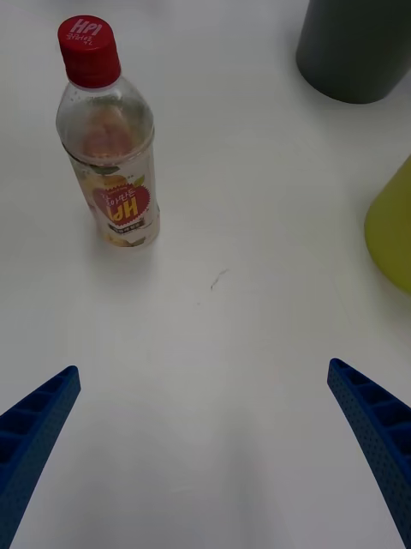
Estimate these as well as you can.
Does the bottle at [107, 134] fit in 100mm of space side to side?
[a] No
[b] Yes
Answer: b
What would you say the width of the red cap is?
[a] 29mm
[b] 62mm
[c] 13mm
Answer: a
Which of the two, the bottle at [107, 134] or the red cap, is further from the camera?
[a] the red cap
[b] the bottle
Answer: b
